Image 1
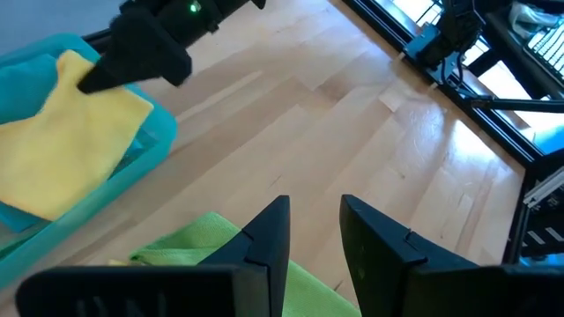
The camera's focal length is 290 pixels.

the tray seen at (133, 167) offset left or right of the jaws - left: 180 millimetres
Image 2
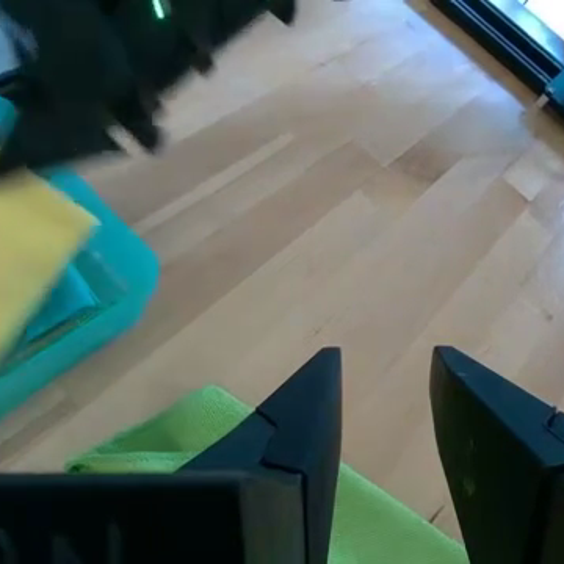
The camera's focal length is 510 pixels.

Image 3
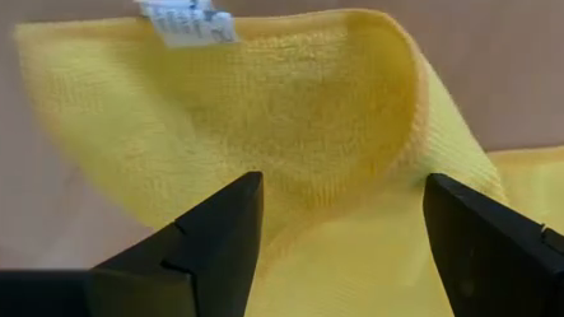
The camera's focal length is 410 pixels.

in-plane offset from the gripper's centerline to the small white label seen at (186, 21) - left: 44 millimetres, up: 43 millimetres
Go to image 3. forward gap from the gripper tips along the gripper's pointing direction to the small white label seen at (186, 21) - 18 millimetres
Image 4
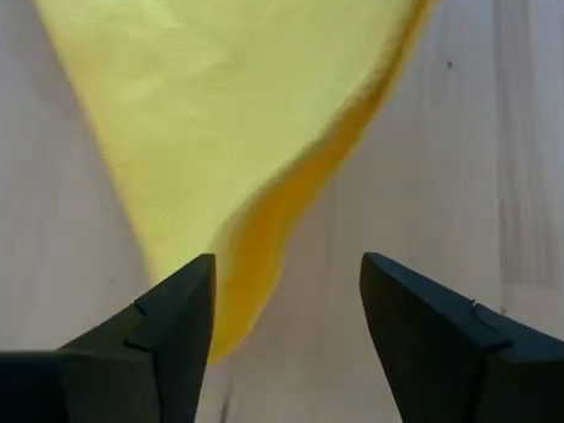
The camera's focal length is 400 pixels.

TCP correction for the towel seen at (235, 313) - left: 17 millimetres, down: 59 millimetres
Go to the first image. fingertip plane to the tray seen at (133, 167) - 199 millimetres
